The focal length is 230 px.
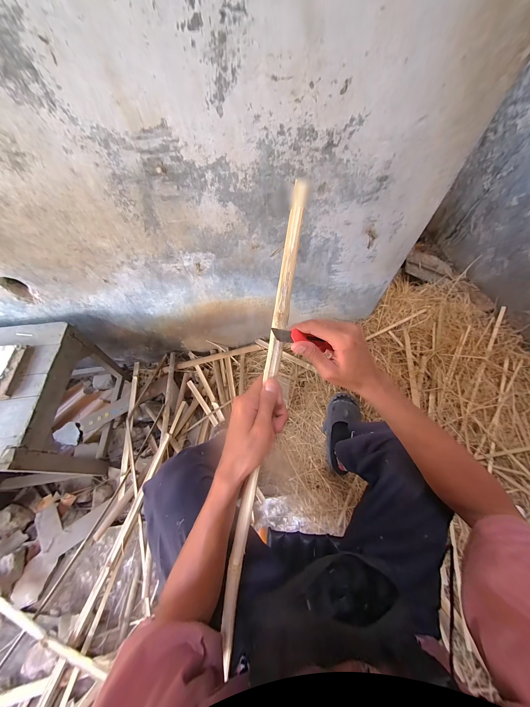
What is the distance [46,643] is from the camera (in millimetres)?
622

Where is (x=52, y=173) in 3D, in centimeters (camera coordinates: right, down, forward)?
(-42.1, -35.7, 44.9)

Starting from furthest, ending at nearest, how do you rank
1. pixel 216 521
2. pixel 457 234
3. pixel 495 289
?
pixel 457 234
pixel 495 289
pixel 216 521

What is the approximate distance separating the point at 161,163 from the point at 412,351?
110.8cm

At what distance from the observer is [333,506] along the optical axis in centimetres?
78.5

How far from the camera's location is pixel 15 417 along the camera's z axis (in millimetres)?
579

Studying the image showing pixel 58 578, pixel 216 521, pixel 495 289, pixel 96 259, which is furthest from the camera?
pixel 495 289

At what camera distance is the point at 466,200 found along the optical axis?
3.968 feet

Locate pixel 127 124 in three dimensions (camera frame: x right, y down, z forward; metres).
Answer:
(-0.246, -0.411, 0.406)

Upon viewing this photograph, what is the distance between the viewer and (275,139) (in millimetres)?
457

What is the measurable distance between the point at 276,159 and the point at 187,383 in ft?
2.81

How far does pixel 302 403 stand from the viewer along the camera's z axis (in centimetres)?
97.5

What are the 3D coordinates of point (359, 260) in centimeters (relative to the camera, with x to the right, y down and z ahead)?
(32.2, -31.7, 77.2)

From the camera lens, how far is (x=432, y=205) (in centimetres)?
63.5

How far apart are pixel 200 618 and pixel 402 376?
945 millimetres

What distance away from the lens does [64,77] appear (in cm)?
35.1

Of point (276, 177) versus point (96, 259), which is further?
point (96, 259)

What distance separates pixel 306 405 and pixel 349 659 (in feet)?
2.32

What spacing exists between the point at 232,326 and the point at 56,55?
30.29 inches

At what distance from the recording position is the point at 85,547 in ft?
2.50

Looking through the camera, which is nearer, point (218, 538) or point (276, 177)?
point (218, 538)

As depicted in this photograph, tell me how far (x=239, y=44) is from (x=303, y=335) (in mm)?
463
